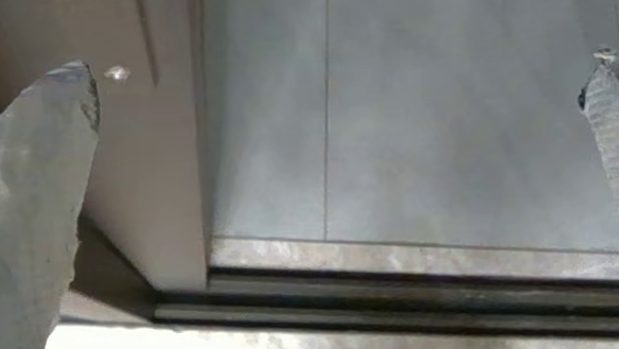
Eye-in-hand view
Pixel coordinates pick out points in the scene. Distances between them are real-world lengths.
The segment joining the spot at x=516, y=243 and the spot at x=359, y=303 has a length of 0.30 meters.
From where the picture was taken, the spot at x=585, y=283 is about 1.20 meters away.
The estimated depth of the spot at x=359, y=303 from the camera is 1.17 meters.
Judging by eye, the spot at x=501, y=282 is 1.19 meters from the camera.
